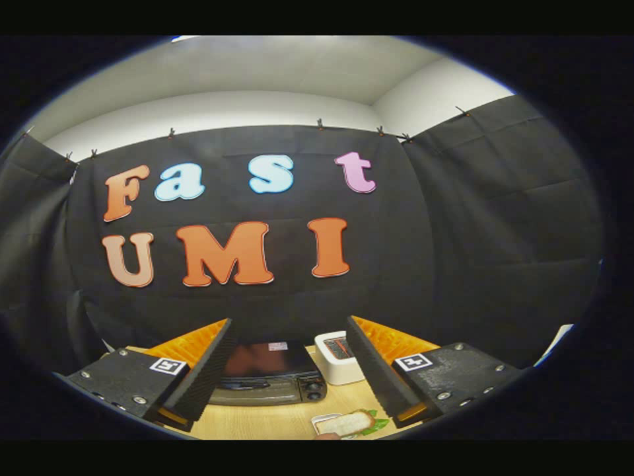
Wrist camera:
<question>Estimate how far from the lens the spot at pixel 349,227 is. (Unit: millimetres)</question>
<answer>About 937 millimetres</answer>
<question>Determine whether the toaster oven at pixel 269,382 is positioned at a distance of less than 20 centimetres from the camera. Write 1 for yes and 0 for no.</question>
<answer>0</answer>
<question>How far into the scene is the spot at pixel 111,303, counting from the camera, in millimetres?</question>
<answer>About 626 millimetres</answer>
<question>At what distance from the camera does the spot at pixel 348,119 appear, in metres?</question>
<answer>About 1.583 metres</answer>
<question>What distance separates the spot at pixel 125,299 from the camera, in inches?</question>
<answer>About 25.8 inches</answer>
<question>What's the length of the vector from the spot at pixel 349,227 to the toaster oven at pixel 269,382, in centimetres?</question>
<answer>About 74.3 centimetres</answer>
